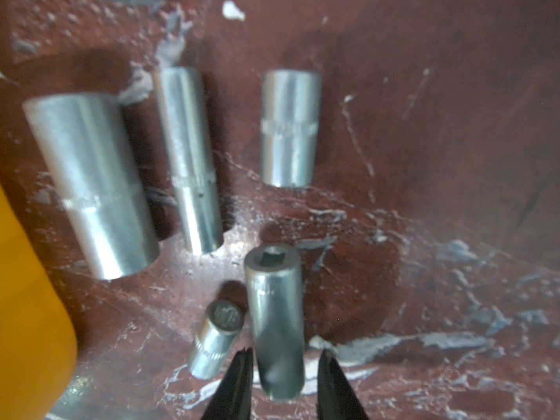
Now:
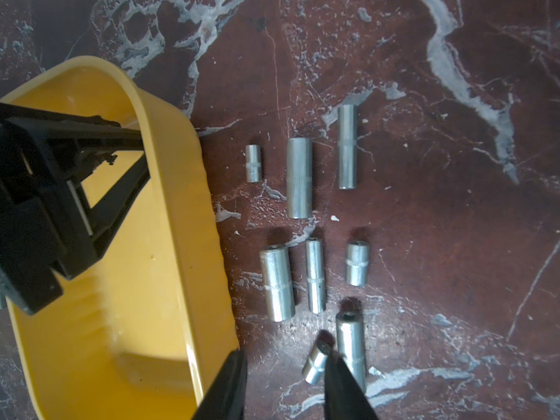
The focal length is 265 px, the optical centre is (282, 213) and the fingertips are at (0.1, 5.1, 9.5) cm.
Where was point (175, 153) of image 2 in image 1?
out of view
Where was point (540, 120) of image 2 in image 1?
out of view
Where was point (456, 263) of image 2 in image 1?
[520, 125]
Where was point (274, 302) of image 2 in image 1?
[94, 237]
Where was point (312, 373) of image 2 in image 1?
[201, 362]
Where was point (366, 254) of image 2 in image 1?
[311, 103]
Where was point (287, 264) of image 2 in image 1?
[117, 145]
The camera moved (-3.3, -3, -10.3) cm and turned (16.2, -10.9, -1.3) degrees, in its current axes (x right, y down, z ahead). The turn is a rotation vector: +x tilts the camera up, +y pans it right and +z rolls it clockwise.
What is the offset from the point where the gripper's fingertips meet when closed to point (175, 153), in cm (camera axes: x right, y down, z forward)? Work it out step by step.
Same point in image 1: out of view, so can't triangulate
Depth: about 16.0 cm
Right of the camera: about -6.5 cm
Down from the camera: about -3.4 cm
From the fingertips = (right, down, depth) - fingertips = (-6.5, -3.4, 16.0) - (0.1, 5.1, 9.5) = (-6.6, -8.5, 6.5) cm
Between the fingers? no
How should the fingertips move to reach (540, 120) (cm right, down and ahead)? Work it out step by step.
Same point in image 1: out of view, so can't triangulate
Depth: about 13.9 cm
Right of the camera: about 13.6 cm
Down from the camera: about -4.6 cm
From the fingertips = (right, down, depth) - fingertips = (13.6, -4.6, 13.9) - (0.1, 5.1, 9.5) = (13.5, -9.7, 4.4) cm
Between the fingers? no
